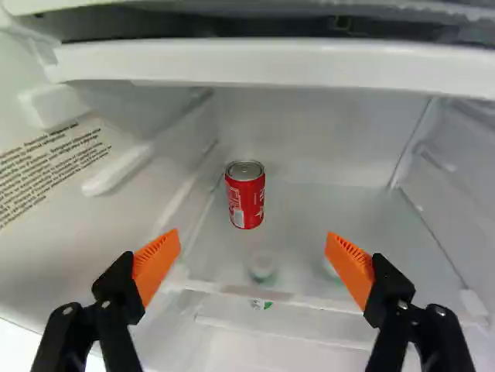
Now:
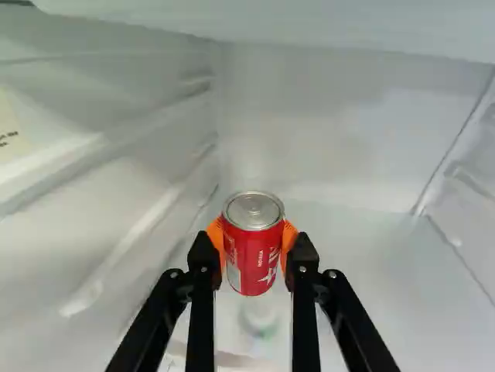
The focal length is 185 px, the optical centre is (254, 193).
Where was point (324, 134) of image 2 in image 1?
[309, 125]
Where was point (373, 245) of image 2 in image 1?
[353, 214]
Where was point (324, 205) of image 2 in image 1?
[313, 185]
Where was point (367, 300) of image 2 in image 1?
hidden
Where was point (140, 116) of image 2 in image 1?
[168, 125]
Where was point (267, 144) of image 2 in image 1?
[262, 136]
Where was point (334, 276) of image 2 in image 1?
moved
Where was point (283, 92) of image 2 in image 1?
[272, 92]
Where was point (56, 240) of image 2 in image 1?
[131, 209]
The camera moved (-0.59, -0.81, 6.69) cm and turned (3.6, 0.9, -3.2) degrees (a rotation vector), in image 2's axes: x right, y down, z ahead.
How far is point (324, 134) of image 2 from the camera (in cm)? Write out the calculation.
Same point in image 1: (309, 125)
Lens distortion: small
Without the rotation = (309, 125) rotated by (-3.6, -0.9, 3.2) degrees = (308, 141)
Parallax in x = 308 - 324 = -16 px
Pixels from centre = 308 - 254 = 54 px
Depth = (focal length * move right - pixels from centre * move ahead) / parallax = (185 * (-0.59) - 54 * 6.69) / (-16) = (-109.15 - 361.26) / (-16) = -470.41 / (-16) = 29.4 cm
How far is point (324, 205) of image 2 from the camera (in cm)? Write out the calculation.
Same point in image 1: (313, 185)
Lens distortion: small
Without the rotation = (313, 185) rotated by (-3.6, -0.9, 3.2) degrees = (310, 200)
Parallax in x = 310 - 324 = -14 px
Pixels from centre = 310 - 254 = 56 px
Depth = (focal length * move right - pixels from centre * move ahead) / parallax = (185 * (-0.59) - 56 * 6.69) / (-14) = (-109.15 - 374.64) / (-14) = -483.79 / (-14) = 34.6 cm
